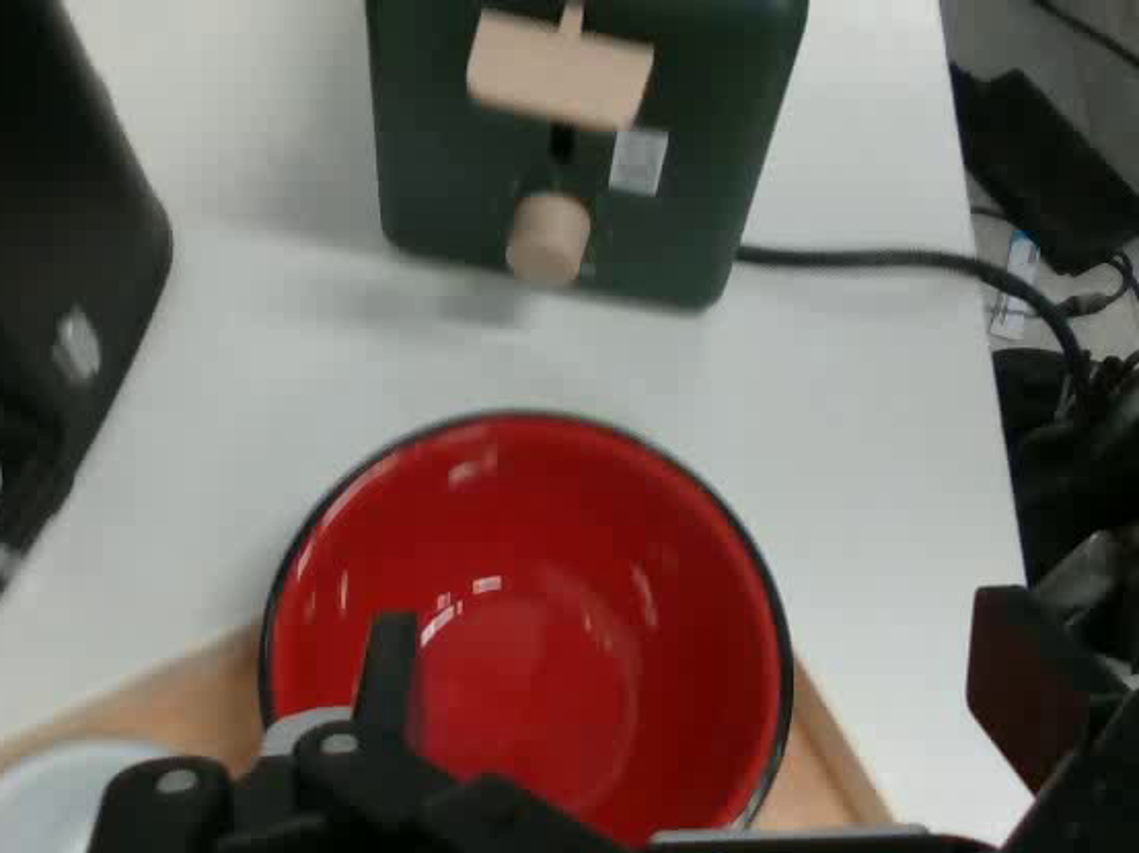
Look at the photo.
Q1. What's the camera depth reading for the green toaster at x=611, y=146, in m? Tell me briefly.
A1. Its depth is about 0.395m.

